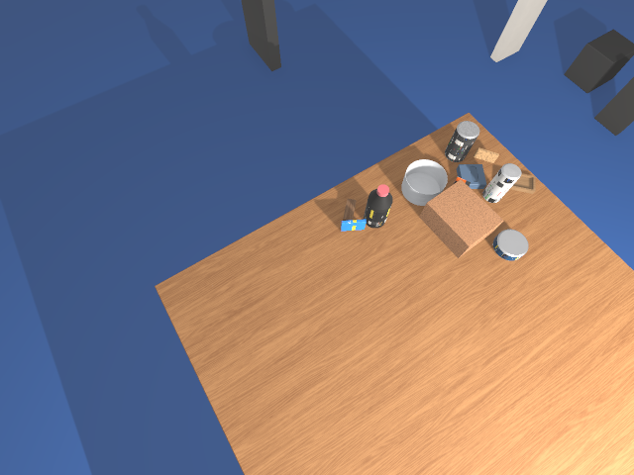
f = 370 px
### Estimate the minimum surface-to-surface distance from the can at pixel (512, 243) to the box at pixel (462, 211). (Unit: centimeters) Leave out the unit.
1.6

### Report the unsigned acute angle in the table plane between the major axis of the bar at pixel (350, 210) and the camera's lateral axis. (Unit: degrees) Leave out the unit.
78

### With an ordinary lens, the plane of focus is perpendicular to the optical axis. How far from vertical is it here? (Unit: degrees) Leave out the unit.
66

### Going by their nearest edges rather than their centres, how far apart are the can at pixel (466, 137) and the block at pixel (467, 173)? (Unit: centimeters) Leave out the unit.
2.2

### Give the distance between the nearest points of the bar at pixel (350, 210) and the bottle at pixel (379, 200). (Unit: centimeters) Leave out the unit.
3.0

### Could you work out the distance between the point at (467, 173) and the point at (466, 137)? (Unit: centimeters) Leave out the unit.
11.6

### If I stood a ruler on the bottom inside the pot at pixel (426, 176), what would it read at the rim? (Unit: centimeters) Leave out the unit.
6.5

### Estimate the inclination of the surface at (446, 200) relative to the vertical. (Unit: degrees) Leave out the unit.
90

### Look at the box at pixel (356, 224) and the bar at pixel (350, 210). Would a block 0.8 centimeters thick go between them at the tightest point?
Yep.

